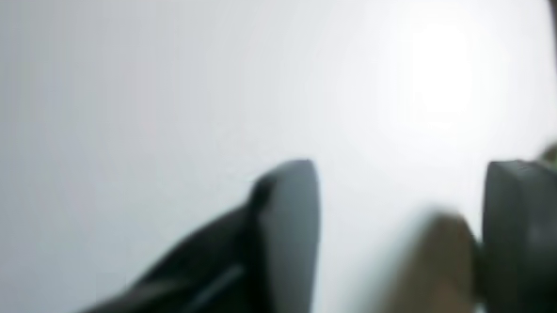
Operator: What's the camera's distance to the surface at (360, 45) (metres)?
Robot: Roughly 0.122 m
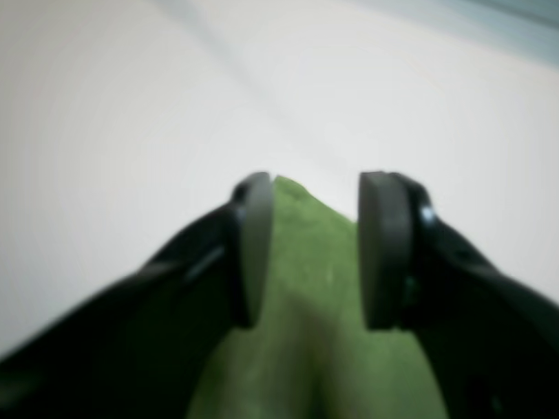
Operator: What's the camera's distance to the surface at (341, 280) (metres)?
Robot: Roughly 0.193 m
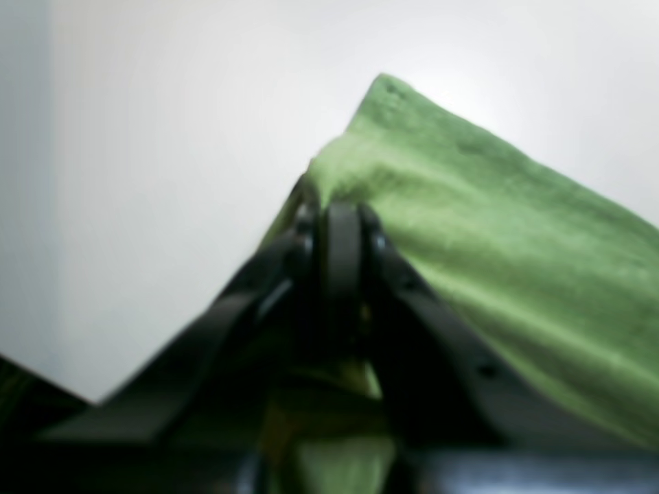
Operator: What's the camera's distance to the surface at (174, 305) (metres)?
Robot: Roughly 0.147 m
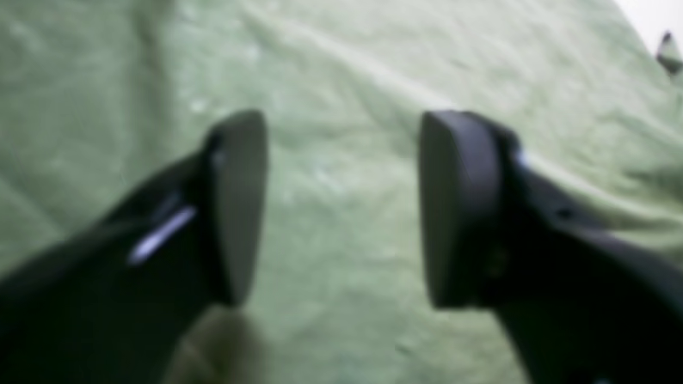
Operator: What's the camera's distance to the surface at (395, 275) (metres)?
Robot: Roughly 0.191 m
